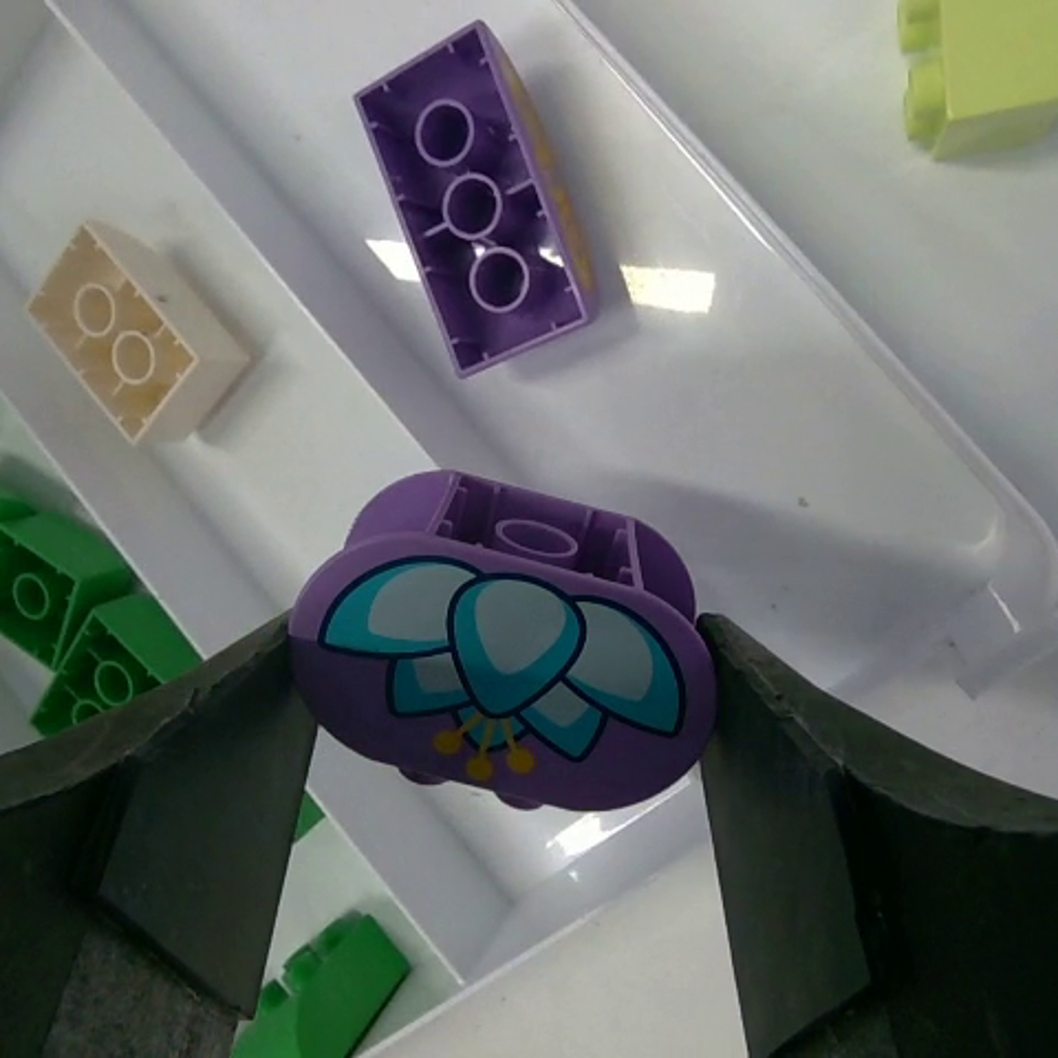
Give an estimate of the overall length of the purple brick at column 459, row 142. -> 0.06 m
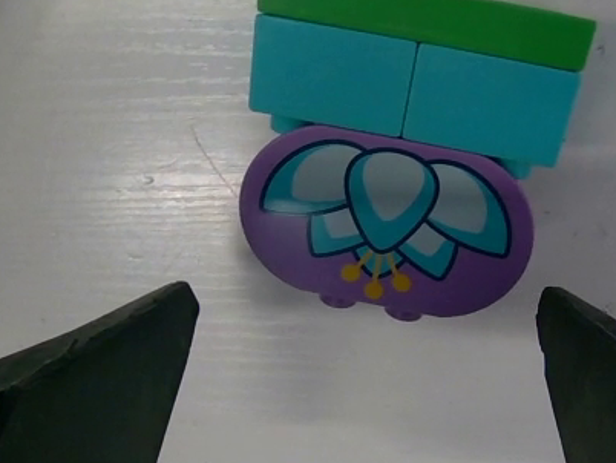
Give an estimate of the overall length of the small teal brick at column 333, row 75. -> 0.03 m
